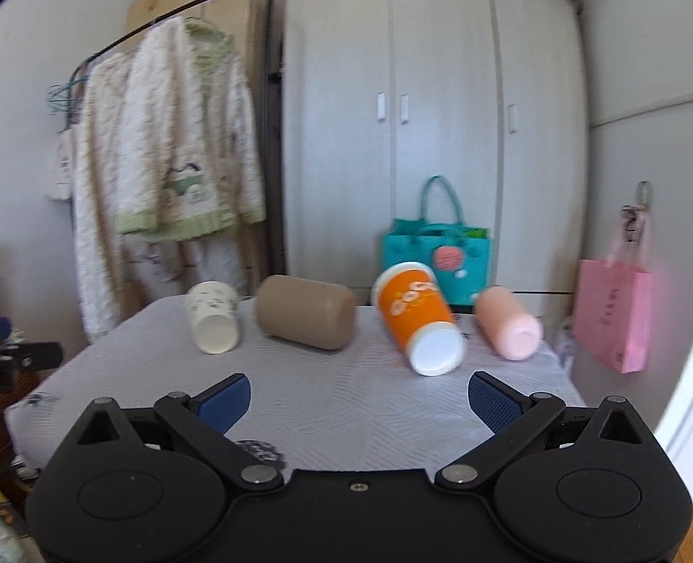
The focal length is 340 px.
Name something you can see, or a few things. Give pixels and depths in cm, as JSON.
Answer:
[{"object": "orange cup", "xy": [420, 319], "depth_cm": 33.0}, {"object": "pink bag", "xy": [614, 319], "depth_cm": 68.4}, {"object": "brown cup", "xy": [306, 312], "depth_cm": 36.2}, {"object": "pink cup", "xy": [509, 323], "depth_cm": 33.9}]

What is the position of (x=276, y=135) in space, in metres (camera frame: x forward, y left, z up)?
(1.271, 0.286, 0.594)

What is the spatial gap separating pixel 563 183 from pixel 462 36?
599 millimetres

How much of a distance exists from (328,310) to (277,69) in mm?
1268

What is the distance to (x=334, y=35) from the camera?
2.900 feet

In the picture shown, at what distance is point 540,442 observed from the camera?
0.065 meters

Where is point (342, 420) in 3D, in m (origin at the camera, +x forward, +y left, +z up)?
(0.266, 0.004, -0.115)

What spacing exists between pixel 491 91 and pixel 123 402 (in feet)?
3.864

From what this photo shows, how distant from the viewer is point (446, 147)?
0.970 m

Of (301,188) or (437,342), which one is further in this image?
(301,188)

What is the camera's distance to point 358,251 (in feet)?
3.606

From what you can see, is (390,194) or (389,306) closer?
(389,306)

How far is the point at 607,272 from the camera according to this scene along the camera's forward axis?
74.1cm

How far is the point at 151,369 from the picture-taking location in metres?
0.328

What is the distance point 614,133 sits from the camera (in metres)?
0.750

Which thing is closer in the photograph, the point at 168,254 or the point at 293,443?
the point at 293,443

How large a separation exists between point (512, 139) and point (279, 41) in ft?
3.255

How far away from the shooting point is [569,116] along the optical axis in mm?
875
